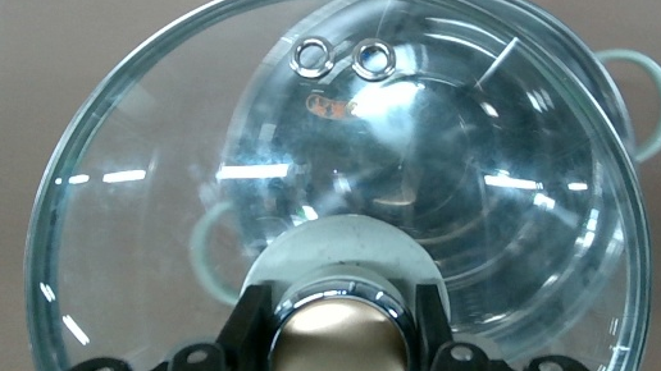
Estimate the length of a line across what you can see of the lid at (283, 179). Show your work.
True span: about 24.1 cm
Opposite edges: (47, 173), (638, 189)
Span in pixels = sqrt((638 - 47)^2 + (189 - 173)^2) = 591 px
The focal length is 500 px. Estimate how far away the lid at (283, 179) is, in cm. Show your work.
Distance from the camera = focal length * true span / span in pixels = 500 * 24.1 / 591 = 20.4 cm
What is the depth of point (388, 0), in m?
0.21
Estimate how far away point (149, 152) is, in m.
0.21
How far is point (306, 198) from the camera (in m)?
0.23
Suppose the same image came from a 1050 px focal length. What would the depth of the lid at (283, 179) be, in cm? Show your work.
Distance from the camera = focal length * true span / span in pixels = 1050 * 24.1 / 591 = 42.8 cm
